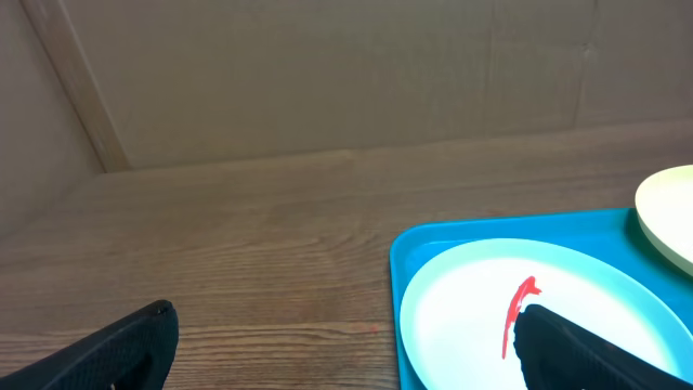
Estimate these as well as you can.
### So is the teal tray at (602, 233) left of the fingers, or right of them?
Right for the teal tray at (602, 233).

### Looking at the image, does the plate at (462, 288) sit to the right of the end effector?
Yes

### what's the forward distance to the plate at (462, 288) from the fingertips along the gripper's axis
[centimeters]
About 16.8 centimeters along the axis.

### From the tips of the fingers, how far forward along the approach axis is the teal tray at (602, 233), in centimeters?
22.5 centimeters more.

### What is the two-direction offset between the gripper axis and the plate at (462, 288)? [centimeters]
The alignment correction needed for the plate at (462, 288) in the end effector's frame is 10.0 centimeters right and 13.4 centimeters down.

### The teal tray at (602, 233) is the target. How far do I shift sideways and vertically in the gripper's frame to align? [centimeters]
It's 25.4 centimeters right and 11.4 centimeters down in the gripper's frame.

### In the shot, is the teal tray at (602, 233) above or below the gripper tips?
The teal tray at (602, 233) appears above the gripper tips in the shot.

